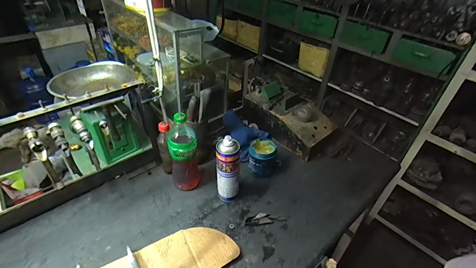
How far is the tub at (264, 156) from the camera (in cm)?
87.7
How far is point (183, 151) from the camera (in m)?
0.72
